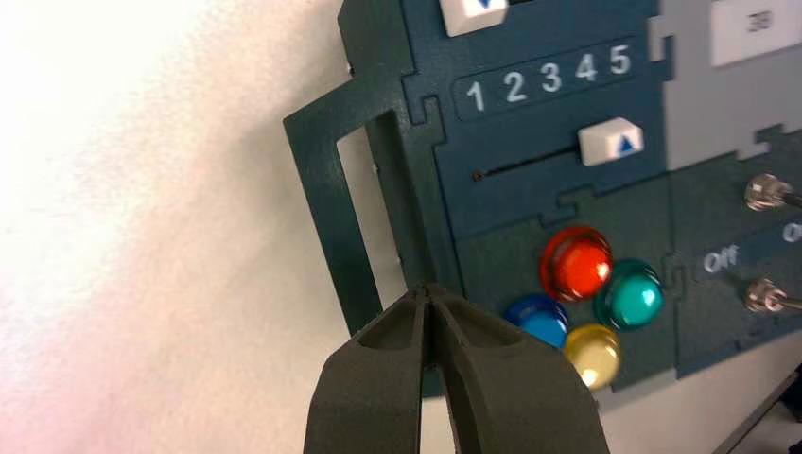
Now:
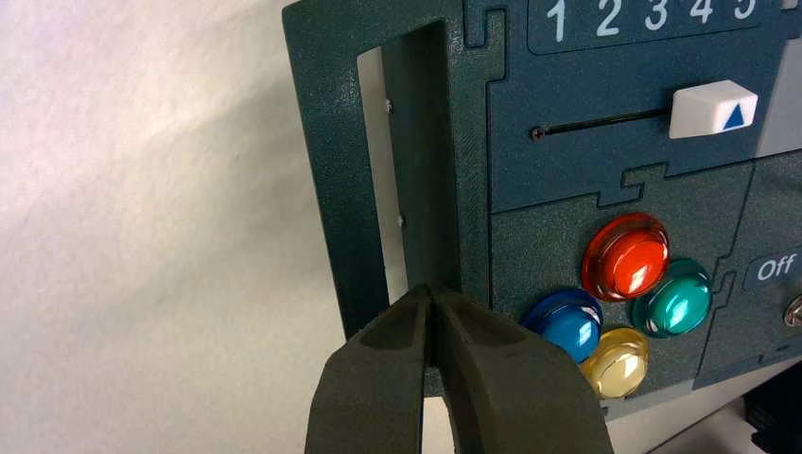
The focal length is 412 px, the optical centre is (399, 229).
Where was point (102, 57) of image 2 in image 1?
[47, 416]
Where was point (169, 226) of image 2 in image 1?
out of view
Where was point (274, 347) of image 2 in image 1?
out of view
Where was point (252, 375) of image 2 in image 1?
out of view
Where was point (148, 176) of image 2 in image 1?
out of view
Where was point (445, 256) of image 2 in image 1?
moved
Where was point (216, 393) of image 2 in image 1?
out of view
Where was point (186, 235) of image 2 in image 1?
out of view
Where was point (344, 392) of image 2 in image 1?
on the gripper
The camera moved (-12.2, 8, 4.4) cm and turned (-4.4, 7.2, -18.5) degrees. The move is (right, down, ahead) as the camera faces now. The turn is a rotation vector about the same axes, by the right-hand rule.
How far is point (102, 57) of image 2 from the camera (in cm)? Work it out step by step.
In image 1: (47, 416)
Lens distortion: small
Corrected for the turn = (47, 416) rotated by (4.4, -7.2, 18.5) degrees = (-87, 260)
Shift in y = 260 - 57 = 203 px
Pixels from centre = 260 - 229 = 31 px
Depth = (focal length * move down - pixels from centre * move ahead) / shift = (412 * 8 - 31 * 4.4) / 203 = (3296 - 136.4) / 203 = 3159.6 / 203 = 15.6 cm
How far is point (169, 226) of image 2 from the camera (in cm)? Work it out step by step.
In image 1: out of view, so can't triangulate
Depth: about 18.0 cm
